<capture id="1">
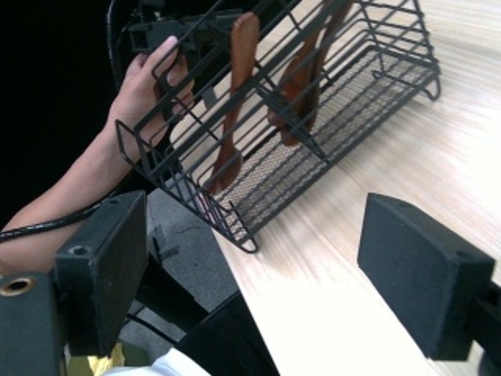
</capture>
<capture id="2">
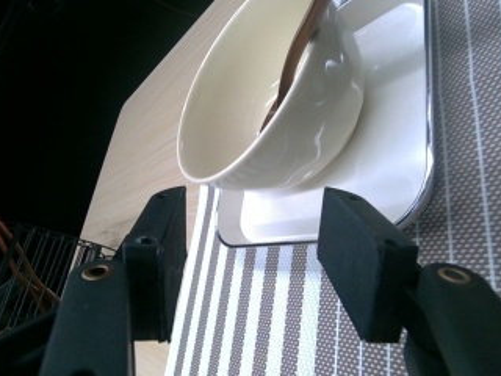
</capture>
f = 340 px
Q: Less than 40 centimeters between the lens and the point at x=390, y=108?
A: yes
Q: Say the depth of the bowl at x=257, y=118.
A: It's 24.6 centimeters away.
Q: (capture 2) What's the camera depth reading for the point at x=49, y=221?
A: Looks like 117.2 centimeters.
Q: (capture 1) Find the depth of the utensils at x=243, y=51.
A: Estimated at 18.3 centimeters.
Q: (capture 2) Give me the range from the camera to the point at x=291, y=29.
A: About 20.9 centimeters from the camera.
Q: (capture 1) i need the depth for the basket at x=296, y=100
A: Estimated at 26.0 centimeters.
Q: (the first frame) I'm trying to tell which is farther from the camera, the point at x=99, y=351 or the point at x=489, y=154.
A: I'd go with the point at x=489, y=154.
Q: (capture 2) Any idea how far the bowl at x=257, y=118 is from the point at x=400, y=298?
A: About 18.9 centimeters.
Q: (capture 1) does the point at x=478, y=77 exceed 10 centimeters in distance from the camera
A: yes
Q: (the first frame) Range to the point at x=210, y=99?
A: It's about 50.2 centimeters away.
